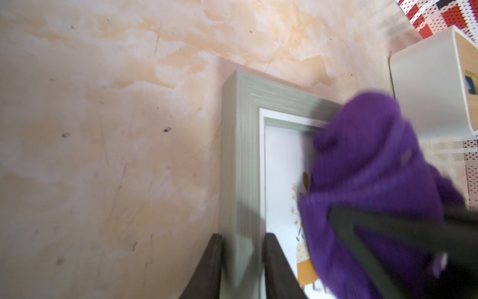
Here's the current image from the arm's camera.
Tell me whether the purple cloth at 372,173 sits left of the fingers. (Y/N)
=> N.
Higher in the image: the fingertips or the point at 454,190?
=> In the image, the point at 454,190 appears higher than the fingertips.
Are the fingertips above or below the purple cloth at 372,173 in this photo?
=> In the photo, the fingertips are below the purple cloth at 372,173.
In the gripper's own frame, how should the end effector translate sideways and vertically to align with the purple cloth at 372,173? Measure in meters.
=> Aligning the claw with the purple cloth at 372,173 in the gripper's own frame takes 0.077 meters to the right and 0.031 meters up.
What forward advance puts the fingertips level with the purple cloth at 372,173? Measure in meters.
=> The axial distance from the jaws to the purple cloth at 372,173 is 0.018 meters.
